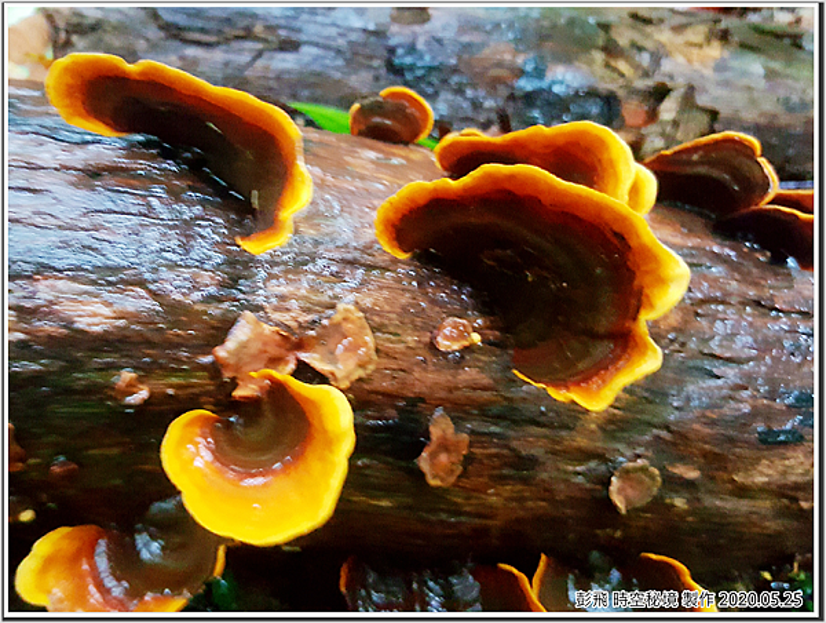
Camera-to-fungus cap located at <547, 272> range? 146 mm
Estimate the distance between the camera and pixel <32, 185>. 149 mm
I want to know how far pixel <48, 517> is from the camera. 155 mm
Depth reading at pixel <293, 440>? 143 mm
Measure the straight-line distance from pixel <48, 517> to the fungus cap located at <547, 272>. 151 mm
